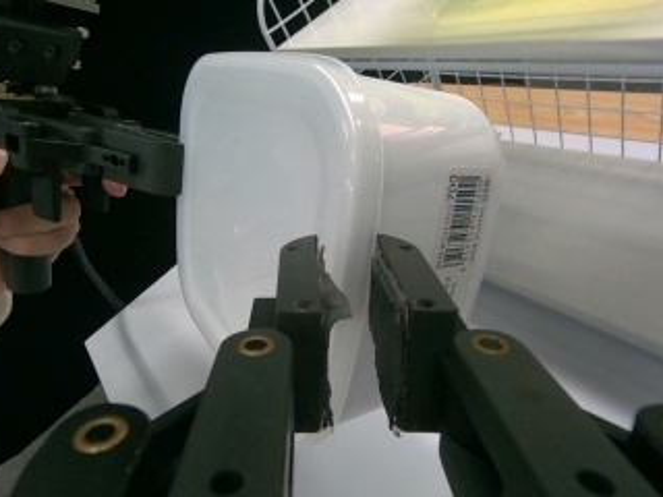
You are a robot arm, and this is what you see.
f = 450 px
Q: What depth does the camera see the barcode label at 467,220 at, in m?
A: 0.158m.
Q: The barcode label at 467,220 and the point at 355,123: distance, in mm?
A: 72mm.
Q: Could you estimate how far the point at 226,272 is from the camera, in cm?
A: 18.5cm.
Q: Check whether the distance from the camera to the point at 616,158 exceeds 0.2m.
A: Yes.
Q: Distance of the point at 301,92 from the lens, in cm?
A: 12.0cm.
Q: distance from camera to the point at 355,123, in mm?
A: 103mm.
